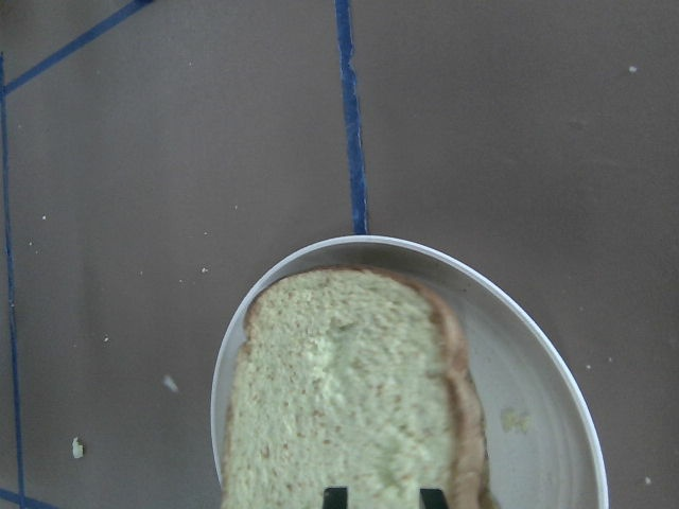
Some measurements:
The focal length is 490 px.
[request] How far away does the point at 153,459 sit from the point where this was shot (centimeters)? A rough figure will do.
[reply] Around 36cm.
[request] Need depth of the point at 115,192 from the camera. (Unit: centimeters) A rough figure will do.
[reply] Around 39cm.
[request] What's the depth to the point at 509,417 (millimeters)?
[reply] Around 212mm.
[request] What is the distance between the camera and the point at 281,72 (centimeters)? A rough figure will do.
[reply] Around 29cm.
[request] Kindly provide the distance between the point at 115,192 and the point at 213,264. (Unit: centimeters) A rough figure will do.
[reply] Around 12cm.
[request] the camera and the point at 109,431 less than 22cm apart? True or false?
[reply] False.
